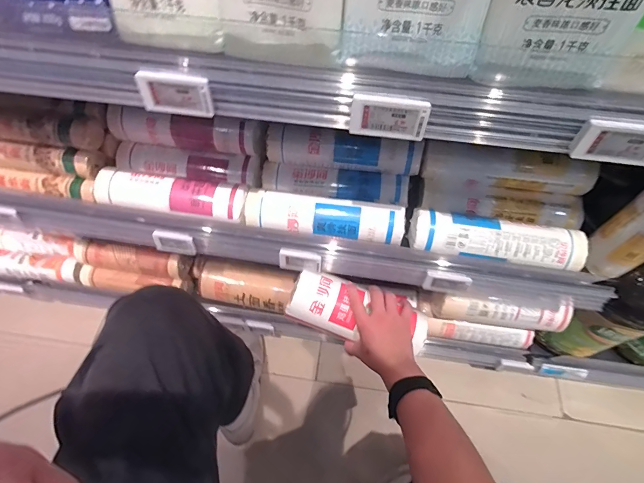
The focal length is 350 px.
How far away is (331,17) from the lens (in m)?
0.29

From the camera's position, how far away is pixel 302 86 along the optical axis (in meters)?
0.34

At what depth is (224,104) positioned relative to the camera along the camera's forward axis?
0.35 m

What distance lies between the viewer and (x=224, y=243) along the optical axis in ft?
1.96

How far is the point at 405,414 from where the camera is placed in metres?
0.43

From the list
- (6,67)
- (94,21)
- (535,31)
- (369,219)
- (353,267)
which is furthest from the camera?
(353,267)

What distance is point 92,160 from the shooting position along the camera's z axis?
56.2 centimetres

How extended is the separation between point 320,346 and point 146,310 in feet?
1.89

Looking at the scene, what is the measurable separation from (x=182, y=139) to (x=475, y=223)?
0.48m

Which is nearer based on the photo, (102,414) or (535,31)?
(535,31)

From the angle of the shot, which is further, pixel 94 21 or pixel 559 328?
pixel 559 328

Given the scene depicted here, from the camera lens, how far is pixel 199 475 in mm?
412

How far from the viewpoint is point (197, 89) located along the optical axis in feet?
1.07

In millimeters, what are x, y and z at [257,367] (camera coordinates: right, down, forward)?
(-157, 311, 857)

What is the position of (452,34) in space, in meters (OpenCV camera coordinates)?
(0.105, -0.167, 0.281)

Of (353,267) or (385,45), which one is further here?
(353,267)

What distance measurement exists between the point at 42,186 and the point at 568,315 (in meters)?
0.93

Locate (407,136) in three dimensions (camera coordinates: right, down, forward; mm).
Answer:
(81, -99, 330)

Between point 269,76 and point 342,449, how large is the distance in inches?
31.93

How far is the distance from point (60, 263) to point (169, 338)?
587 mm

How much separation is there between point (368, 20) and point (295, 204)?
0.29 metres

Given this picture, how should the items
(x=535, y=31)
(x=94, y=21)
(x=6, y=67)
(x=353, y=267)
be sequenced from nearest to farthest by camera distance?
(x=535, y=31), (x=94, y=21), (x=6, y=67), (x=353, y=267)

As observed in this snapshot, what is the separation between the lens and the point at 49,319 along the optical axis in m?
1.15
